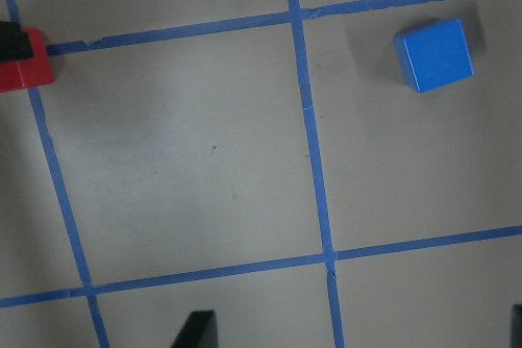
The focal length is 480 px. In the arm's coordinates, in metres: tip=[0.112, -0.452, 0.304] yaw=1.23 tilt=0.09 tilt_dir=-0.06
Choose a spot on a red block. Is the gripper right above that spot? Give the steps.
Red block: pixel (16, 75)
Spot straight below the gripper: (330, 146)
Offset right in the picture ~ -0.253 m
Offset up in the picture ~ 0.077 m
Picture right, in the arm's axes = (cos(yaw), sin(yaw)) = (cos(1.23), sin(1.23)) = (0.334, 0.942)
Picture up, in the arm's axes = (-sin(yaw), cos(yaw)) = (-0.942, 0.334)
Move = offset right * picture right + offset up * picture up = -0.253 * (0.334, 0.942) + 0.077 * (-0.942, 0.334) = (-0.157, -0.213) m
Target = tip + move = (0.112, -0.452) + (-0.157, -0.213) = (-0.045, -0.665) m
Distance to move = sqrt((-0.157)**2 + (-0.213)**2) = 0.265 m
Lined up (within 0.02 m)? 0.265 >= 0.02, so no
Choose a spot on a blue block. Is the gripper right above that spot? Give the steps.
Blue block: pixel (435, 59)
Spot straight below the gripper: (330, 146)
Offset right in the picture ~ 0.087 m
Offset up in the picture ~ 0.082 m
Picture right, in the arm's axes = (cos(yaw), sin(yaw)) = (cos(1.23), sin(1.23)) = (0.334, 0.942)
Picture up, in the arm's axes = (-sin(yaw), cos(yaw)) = (-0.942, 0.334)
Move = offset right * picture right + offset up * picture up = 0.087 * (0.334, 0.942) + 0.082 * (-0.942, 0.334) = (-0.048, 0.109) m
Target = tip + move = (0.112, -0.452) + (-0.048, 0.109) = (0.064, -0.343) m
Distance to move = sqrt((-0.048)**2 + 0.109**2) = 0.119 m
Lined up (within 0.02 m)? 0.119 >= 0.02, so no
